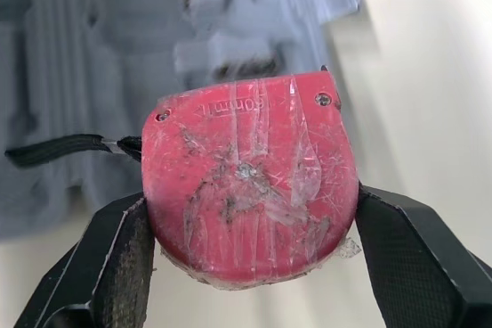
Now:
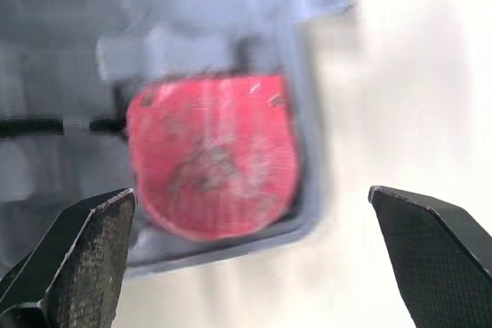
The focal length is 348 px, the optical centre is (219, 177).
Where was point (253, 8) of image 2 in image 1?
[287, 16]
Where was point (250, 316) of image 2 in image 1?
hidden
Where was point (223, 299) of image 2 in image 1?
hidden
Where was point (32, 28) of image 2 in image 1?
[130, 40]
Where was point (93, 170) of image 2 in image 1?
hidden
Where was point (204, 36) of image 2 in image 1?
[251, 38]
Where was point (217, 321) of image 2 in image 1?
hidden
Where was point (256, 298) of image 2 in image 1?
hidden
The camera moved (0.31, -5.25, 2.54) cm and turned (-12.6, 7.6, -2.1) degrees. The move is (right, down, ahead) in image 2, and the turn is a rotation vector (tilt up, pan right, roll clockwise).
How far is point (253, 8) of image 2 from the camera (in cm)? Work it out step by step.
Same point in image 1: (287, 16)
Lens distortion: small
With the camera's turn undone = (287, 16) rotated by (12.6, -7.6, 2.1) degrees = (254, -83)
Parallax in y = -83 - 8 = -91 px
Pixels from centre = -83 - 177 = -260 px
Depth = (focal length · move down - pixels from centre · move ahead) / parallax = (348 · (-5.25) - (-260) · 2.54) / (-91) = (-1827 - (-660.4)) / (-91) = -1166.6 / (-91) = 12.8 cm
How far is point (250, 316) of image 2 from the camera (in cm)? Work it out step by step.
Same point in image 1: hidden, so can't triangulate
Estimated depth ≈ 13.9 cm
